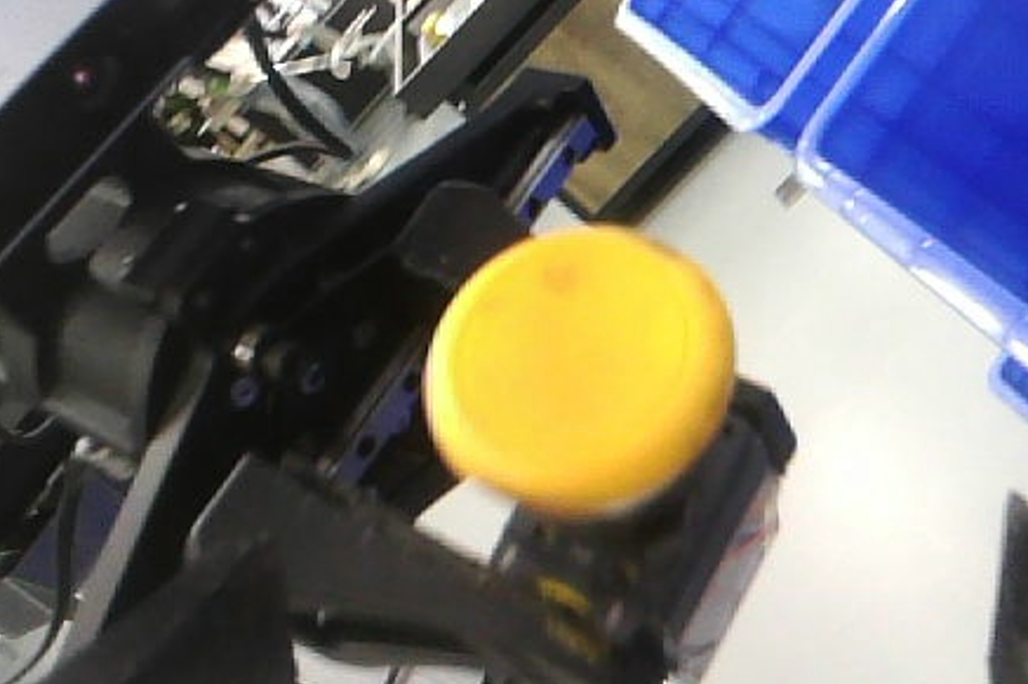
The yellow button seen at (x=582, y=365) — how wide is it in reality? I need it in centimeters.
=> 3.8
